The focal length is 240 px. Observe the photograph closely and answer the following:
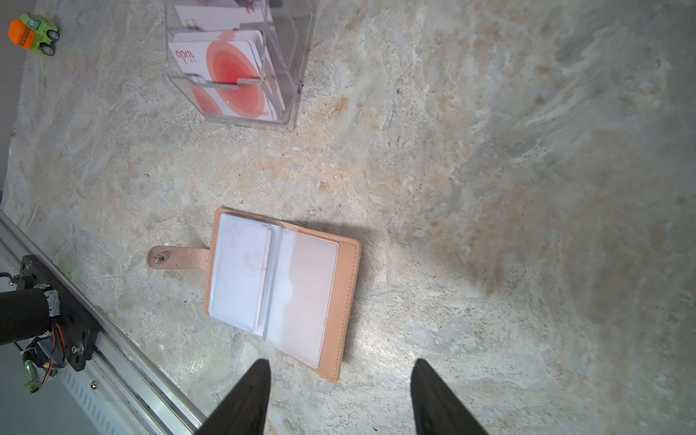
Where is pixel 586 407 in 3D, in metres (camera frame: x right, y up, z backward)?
(0.152, -0.099, -0.148)

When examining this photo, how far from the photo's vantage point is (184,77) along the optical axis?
0.211 metres

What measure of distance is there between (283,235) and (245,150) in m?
0.092

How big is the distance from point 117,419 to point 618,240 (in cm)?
51.3

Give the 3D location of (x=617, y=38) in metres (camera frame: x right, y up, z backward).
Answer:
(0.163, 0.104, -0.142)

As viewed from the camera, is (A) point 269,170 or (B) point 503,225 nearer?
(B) point 503,225

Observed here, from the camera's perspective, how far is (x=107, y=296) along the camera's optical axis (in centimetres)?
32.3

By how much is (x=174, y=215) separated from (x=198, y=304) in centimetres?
9.8

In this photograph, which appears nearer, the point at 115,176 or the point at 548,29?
the point at 548,29

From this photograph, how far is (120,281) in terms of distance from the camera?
1.027ft

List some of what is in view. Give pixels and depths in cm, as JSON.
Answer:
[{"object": "card holder", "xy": [309, 286], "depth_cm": 19.7}, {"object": "desk", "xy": [489, 189], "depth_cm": 16.4}]

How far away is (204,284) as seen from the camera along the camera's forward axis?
26.0cm

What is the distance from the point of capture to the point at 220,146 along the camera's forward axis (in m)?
0.251

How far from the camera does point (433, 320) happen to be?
17.8 centimetres

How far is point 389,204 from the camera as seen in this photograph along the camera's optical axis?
0.618 feet

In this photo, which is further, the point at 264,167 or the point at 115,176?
the point at 115,176

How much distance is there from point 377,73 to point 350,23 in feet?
0.155

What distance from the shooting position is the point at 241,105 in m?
0.209
